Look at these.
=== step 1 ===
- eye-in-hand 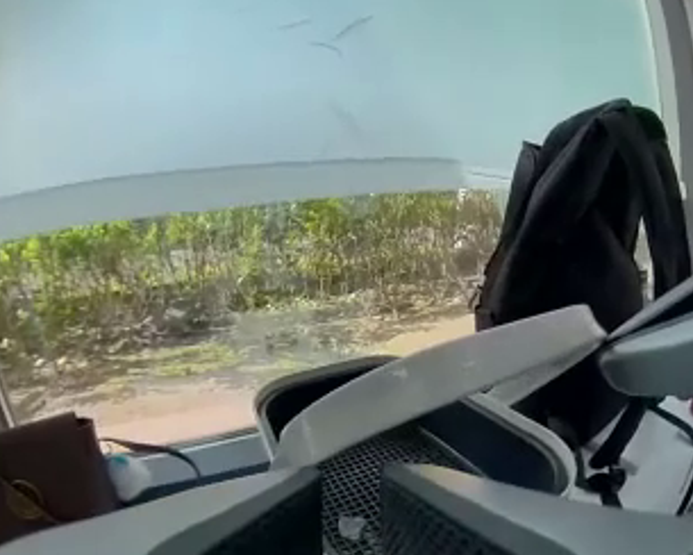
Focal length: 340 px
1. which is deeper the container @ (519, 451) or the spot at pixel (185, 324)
The spot at pixel (185, 324).
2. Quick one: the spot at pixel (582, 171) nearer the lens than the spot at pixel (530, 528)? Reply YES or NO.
NO.
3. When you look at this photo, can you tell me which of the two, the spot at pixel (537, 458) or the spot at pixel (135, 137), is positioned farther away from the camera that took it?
The spot at pixel (135, 137).
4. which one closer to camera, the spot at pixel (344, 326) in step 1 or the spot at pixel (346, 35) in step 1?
The spot at pixel (346, 35) in step 1.
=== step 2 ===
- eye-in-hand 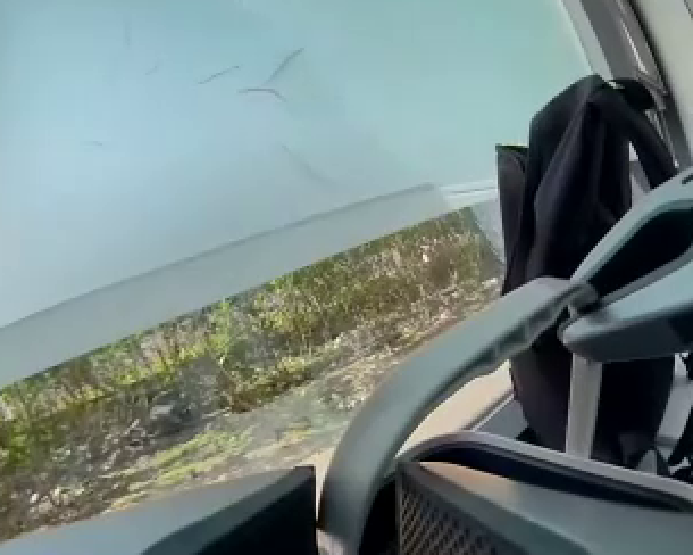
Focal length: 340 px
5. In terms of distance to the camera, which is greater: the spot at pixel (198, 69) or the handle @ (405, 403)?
The spot at pixel (198, 69).
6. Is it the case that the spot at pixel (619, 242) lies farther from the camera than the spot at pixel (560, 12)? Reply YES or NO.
NO.
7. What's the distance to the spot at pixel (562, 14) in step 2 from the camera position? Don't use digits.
Thirty-three inches.
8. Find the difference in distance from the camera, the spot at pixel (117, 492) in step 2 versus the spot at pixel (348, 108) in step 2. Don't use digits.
Nineteen inches.
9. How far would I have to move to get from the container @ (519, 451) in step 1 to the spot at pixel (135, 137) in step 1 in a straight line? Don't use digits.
Nineteen inches.
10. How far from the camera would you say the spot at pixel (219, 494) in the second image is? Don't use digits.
Three inches.
